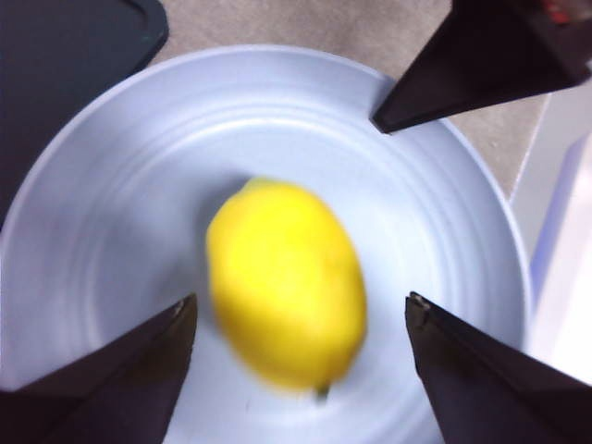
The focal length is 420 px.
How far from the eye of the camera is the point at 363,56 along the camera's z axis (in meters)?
0.297

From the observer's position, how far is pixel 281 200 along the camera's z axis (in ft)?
0.562

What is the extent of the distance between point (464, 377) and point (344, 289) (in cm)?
8.6

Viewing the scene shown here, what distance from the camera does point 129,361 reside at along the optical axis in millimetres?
79

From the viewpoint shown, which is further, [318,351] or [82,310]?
[82,310]

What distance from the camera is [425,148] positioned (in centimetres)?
22.7

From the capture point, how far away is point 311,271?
16.1cm

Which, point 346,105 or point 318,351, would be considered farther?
point 346,105

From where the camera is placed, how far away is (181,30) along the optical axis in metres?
0.282

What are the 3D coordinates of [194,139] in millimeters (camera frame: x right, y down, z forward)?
(-58, -45, 225)

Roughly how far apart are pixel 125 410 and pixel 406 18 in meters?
0.321

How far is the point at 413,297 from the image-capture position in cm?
11.9

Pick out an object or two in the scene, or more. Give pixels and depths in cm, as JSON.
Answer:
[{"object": "lemon", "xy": [285, 282], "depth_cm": 15.8}, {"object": "tray", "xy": [65, 65], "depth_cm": 25.4}, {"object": "plate", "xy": [112, 204], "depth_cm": 20.3}]

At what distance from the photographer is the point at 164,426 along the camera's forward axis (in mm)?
91

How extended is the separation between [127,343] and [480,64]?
15.0cm

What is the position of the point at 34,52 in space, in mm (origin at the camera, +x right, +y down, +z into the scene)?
(-162, -103, 253)

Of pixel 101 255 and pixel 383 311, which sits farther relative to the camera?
pixel 383 311

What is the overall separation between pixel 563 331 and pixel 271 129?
212 millimetres
